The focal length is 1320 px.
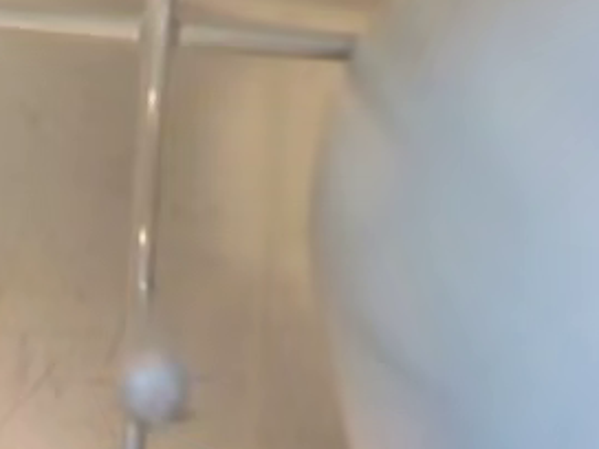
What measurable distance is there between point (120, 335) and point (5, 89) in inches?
3.80

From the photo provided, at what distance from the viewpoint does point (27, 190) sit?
0.459 meters

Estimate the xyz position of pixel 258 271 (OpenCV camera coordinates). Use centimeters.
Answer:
(-1.5, 1.8, 49.9)

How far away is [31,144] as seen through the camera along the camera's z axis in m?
0.458

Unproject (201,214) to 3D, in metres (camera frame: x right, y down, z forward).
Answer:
(-0.037, -0.004, 0.491)

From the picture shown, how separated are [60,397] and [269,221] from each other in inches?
3.99

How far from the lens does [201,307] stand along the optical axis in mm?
494

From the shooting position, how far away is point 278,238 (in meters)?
0.500

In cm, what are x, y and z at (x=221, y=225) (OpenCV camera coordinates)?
(-2.9, 0.0, 49.4)

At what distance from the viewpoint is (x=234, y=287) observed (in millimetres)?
497

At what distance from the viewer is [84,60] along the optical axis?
0.461 meters

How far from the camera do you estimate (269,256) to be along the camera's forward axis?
19.65 inches

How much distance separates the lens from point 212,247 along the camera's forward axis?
0.494 meters

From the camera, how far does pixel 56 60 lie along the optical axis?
1.502 ft
